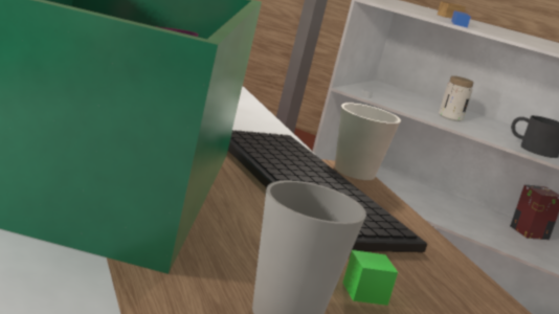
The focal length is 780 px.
Q1. The cube at (370, 277) and the spot at (102, 1): how much farther off is the second one? A rough figure will do.
A1. 264 millimeters

Q2. Who's closer to the camera, the spot at (518, 80) or the spot at (65, 141)?
A2. The spot at (65, 141)

Q3. Find the depth of the cup at (303, 253). A rough figure will do.
A3. 647 millimeters

Q4. Checking: how far is the spot at (287, 261) from my camera right now? A rough figure will do.
A4. 654 millimeters

